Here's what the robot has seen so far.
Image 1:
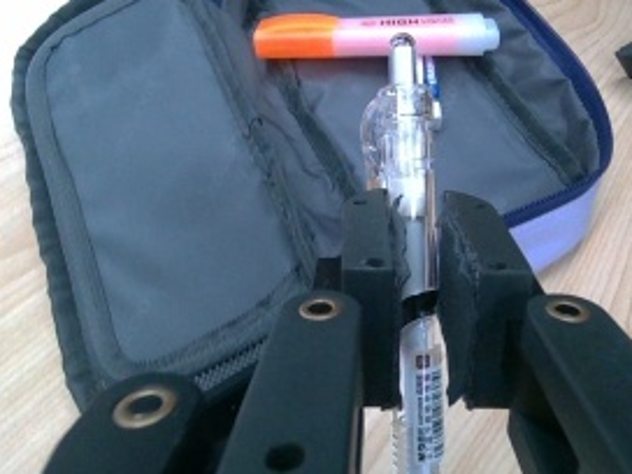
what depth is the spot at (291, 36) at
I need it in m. about 0.253 metres
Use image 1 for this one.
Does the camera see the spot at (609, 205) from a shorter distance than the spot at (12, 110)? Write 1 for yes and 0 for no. 1
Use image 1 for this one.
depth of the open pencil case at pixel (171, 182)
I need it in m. about 0.215 metres
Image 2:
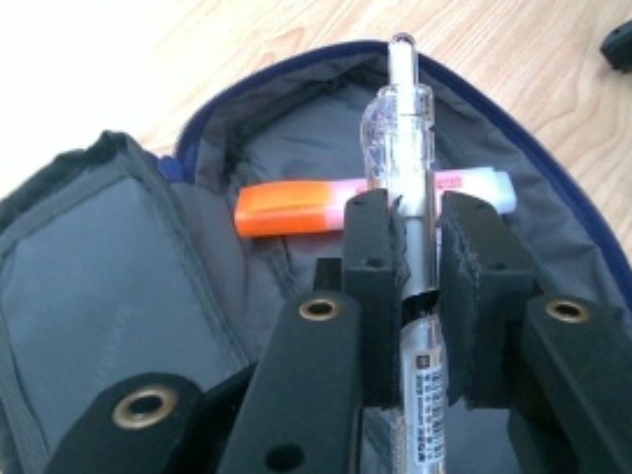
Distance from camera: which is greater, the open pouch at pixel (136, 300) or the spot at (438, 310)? the open pouch at pixel (136, 300)
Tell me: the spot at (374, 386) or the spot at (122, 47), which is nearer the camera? the spot at (374, 386)
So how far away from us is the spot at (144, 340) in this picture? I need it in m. about 0.197 metres
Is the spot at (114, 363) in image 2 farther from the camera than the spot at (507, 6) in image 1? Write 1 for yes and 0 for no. 0
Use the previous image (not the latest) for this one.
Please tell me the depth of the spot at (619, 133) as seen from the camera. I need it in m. about 0.241 metres
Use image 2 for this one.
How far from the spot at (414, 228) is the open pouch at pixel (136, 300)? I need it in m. about 0.137 metres
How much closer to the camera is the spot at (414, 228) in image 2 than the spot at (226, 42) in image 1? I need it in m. 0.144 metres
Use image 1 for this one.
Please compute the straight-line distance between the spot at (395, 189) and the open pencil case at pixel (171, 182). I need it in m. about 0.134 metres
